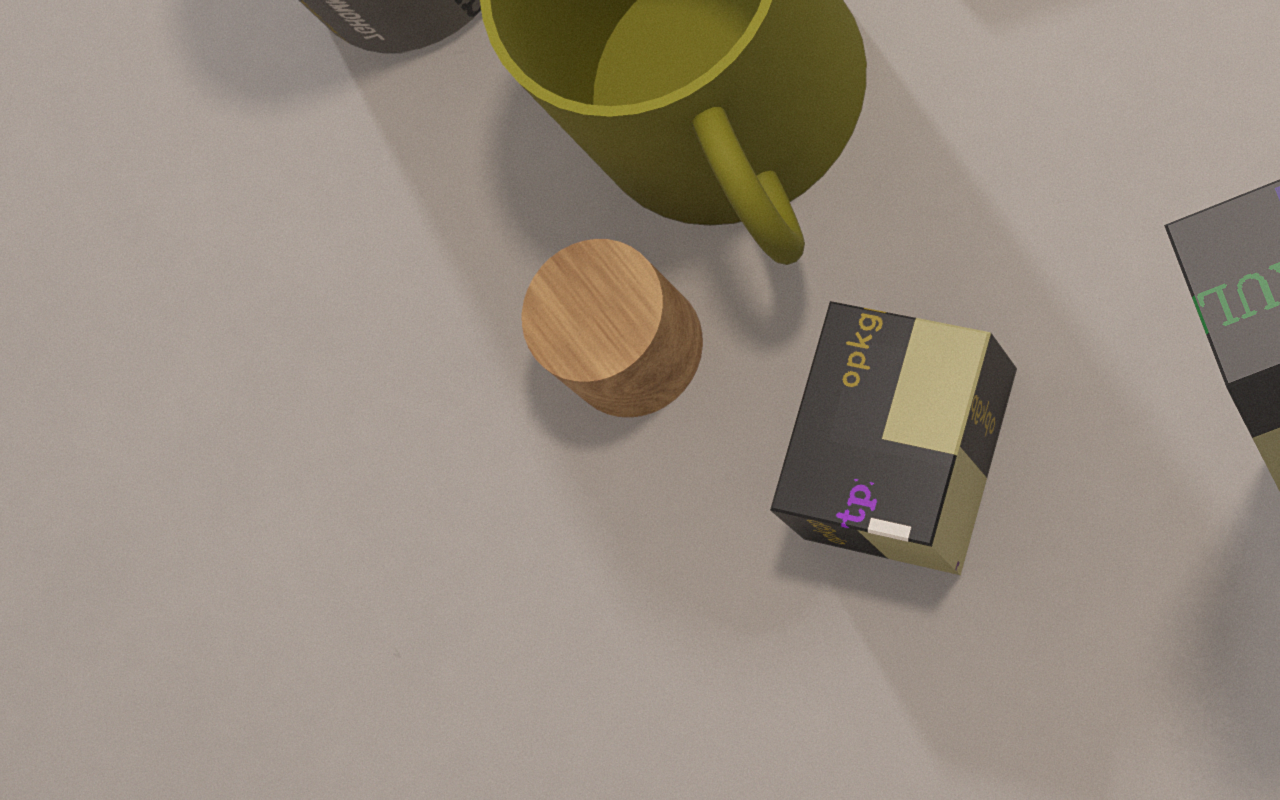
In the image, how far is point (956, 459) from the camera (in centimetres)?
82.4

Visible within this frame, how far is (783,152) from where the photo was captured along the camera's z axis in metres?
0.87

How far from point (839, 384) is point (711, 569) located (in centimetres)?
7.4

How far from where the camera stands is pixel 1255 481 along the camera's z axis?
2.730 ft

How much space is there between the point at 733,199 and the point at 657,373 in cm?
7.2

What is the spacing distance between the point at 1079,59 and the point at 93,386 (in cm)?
33.0

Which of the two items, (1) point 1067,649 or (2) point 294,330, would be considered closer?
(1) point 1067,649

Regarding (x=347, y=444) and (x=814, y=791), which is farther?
(x=347, y=444)

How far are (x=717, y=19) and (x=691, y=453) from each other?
0.14 metres

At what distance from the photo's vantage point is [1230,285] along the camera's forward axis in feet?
2.14

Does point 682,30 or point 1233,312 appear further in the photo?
point 682,30

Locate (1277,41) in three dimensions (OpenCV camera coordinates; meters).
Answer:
(0.184, -0.104, 0.866)

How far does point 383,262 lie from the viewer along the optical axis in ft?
3.09

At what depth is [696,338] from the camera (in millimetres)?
892

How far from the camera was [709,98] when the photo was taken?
82.5 centimetres

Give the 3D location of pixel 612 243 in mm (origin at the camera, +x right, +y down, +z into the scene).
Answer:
(-8, -46, 873)

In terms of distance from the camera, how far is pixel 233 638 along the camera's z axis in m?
0.92
